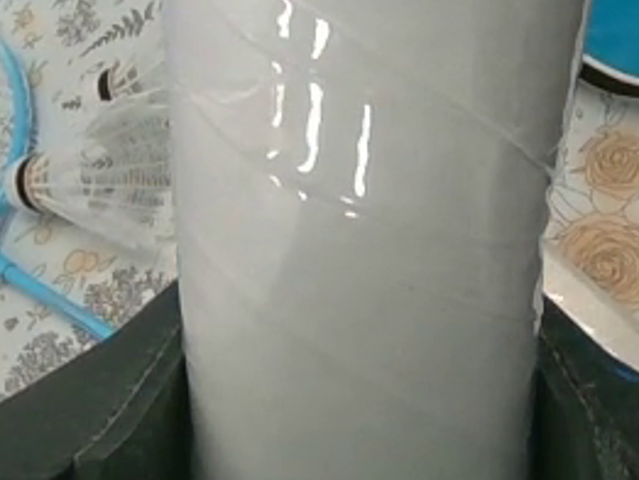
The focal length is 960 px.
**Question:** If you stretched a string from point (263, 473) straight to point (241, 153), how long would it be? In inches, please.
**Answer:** around 1.3 in

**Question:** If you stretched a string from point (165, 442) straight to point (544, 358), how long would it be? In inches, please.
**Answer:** around 1.7 in

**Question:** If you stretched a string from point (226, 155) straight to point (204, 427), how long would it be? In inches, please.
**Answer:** around 1.2 in

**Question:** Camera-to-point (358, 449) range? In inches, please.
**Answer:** around 3.7 in

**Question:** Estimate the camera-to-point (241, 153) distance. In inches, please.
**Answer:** around 3.7 in

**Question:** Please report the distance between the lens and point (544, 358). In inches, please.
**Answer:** around 4.2 in

